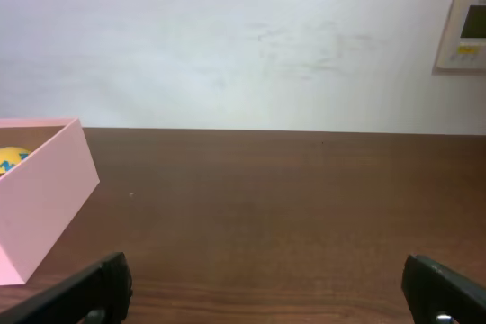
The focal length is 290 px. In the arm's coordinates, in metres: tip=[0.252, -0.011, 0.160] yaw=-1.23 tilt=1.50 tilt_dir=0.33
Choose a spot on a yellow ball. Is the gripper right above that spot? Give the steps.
Yellow ball: at (4, 158)
Where the gripper would land: below the picture
Offset right in the picture ~ -0.330 m
Offset up in the picture ~ 0.251 m
Picture right, in the arm's axes = (cos(yaw), sin(yaw)) = (cos(-1.23), sin(-1.23)) = (0.334, -0.942)
Picture up, in the arm's axes = (-sin(yaw), cos(yaw)) = (0.942, 0.334)
Move = offset right * picture right + offset up * picture up = -0.330 * (0.334, -0.942) + 0.251 * (0.942, 0.334) = (0.126, 0.395) m
Goal = tip + move = (0.252, -0.011) + (0.126, 0.395) = (0.378, 0.384) m
Distance to move = sqrt(0.126**2 + 0.395**2) = 0.415 m
Lined up (within 0.02 m)? 0.415 >= 0.02, so no
